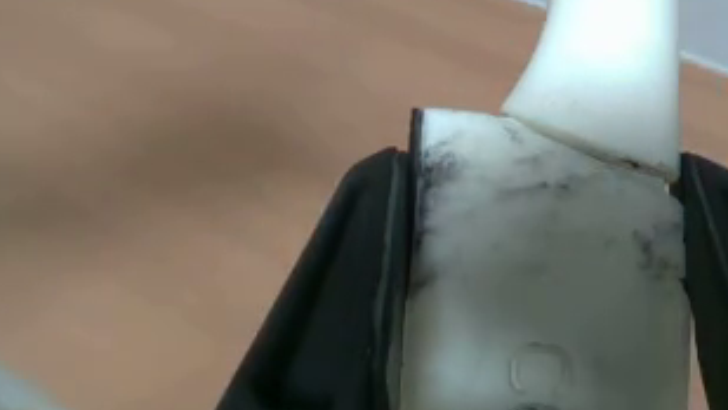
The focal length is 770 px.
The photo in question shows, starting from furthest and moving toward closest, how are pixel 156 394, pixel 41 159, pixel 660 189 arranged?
pixel 41 159 → pixel 156 394 → pixel 660 189

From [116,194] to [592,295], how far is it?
61.5 cm

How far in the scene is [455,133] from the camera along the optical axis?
13.6 cm

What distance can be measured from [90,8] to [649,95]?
0.893 meters

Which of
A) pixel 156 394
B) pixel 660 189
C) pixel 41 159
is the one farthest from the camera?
pixel 41 159

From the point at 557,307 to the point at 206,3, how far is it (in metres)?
0.860

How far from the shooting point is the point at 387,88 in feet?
2.513

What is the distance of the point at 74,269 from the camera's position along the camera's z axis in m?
0.626

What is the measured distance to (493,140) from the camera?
0.134 metres

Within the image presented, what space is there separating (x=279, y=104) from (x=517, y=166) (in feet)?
2.114

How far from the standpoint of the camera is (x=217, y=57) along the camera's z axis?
2.724 ft

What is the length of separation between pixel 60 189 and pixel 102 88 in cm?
15.1

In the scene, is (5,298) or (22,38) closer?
(5,298)

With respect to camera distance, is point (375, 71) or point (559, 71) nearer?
point (559, 71)

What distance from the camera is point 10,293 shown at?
615 mm

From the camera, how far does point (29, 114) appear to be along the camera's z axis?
2.570 feet

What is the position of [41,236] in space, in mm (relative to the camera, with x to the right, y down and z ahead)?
(-251, 25, 657)

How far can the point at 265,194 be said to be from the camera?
0.667 meters

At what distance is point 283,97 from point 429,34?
182mm

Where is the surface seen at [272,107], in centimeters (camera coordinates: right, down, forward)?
(-8.4, -9.4, 75.8)

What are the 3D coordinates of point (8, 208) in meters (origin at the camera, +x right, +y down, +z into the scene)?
(-0.288, 0.003, 0.685)

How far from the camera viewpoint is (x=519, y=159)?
0.132 metres
